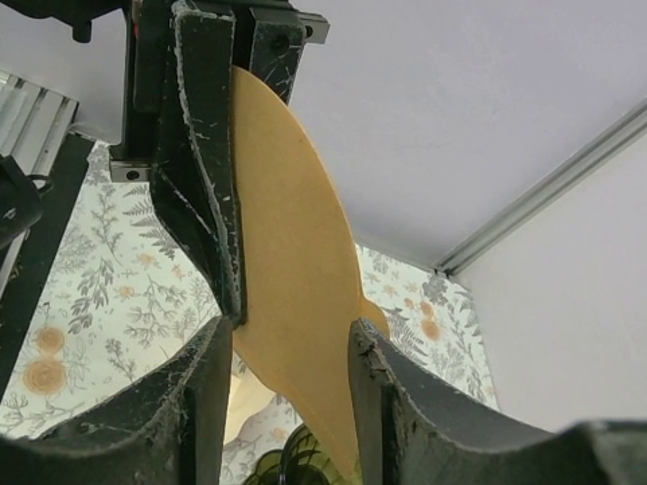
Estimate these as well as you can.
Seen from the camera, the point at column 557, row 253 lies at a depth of 87.1 centimetres.
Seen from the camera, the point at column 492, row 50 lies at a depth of 72.3 centimetres.
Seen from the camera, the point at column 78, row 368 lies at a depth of 52.9 centimetres.
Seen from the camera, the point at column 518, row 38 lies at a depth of 71.2 centimetres.
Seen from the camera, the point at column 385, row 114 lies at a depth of 79.3 centimetres.
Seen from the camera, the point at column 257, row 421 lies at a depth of 61.0 centimetres.
